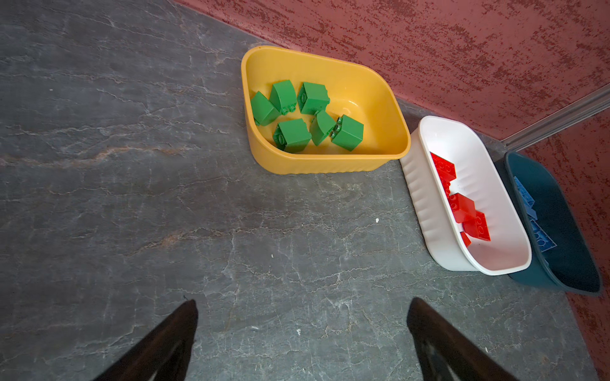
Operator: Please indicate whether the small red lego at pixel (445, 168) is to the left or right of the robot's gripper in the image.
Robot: Right
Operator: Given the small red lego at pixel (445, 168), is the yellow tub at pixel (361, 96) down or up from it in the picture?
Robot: Up
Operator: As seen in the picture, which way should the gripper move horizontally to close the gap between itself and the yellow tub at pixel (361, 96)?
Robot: Right
